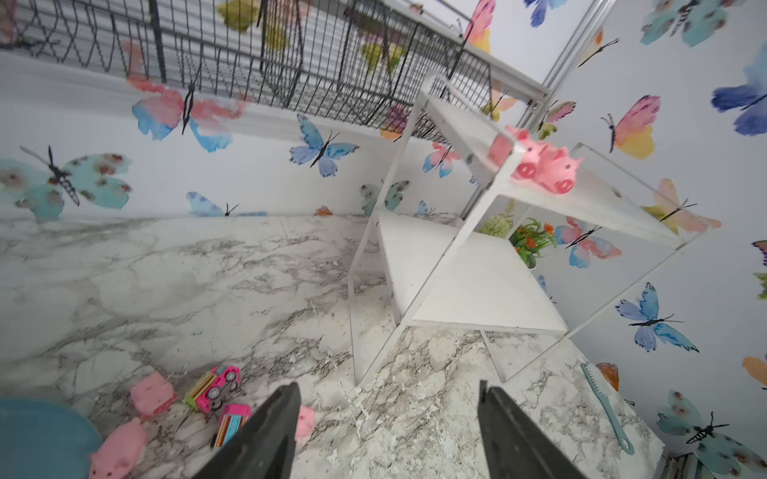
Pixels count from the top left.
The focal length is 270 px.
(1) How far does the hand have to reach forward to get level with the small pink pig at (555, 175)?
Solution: 6.0 inches.
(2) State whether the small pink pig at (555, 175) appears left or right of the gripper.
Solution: Right.
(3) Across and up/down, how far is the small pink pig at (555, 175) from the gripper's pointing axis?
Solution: Right 5.3 inches and up 1.5 inches.
